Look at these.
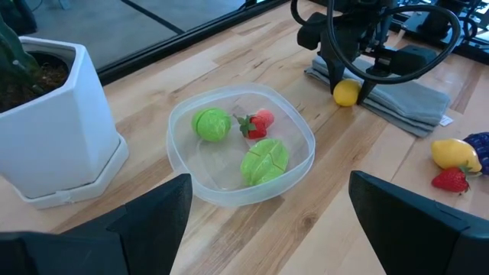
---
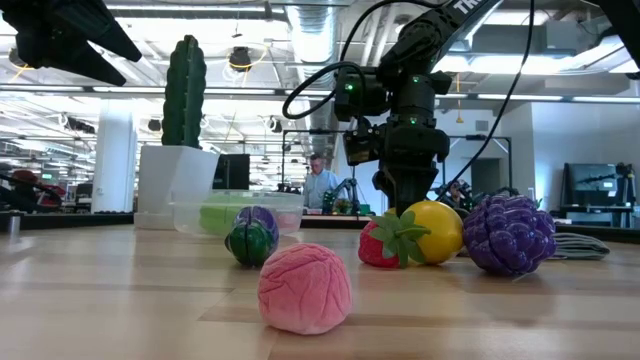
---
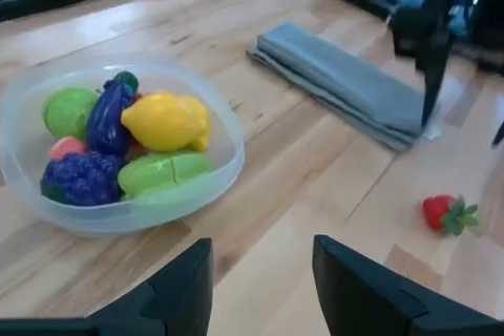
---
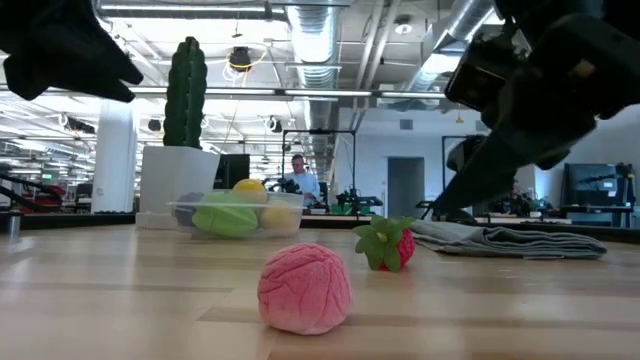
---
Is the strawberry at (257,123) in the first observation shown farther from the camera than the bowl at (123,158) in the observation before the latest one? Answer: yep
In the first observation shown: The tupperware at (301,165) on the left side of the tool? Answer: nope
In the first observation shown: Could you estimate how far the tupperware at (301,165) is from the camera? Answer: 11 inches
